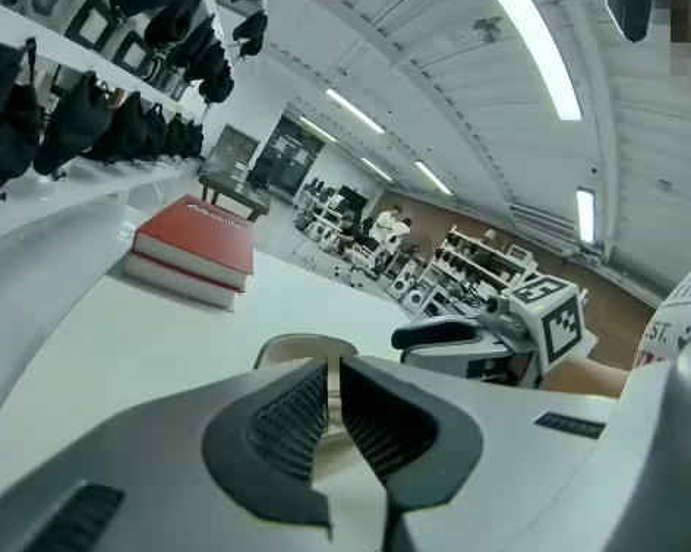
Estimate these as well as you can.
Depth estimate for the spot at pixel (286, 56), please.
2668 mm
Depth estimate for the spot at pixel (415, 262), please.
4486 mm
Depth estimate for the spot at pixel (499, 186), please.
3222 mm
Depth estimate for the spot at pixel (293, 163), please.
4213 mm
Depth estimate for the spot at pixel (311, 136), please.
4051 mm
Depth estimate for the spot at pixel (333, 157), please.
4341 mm
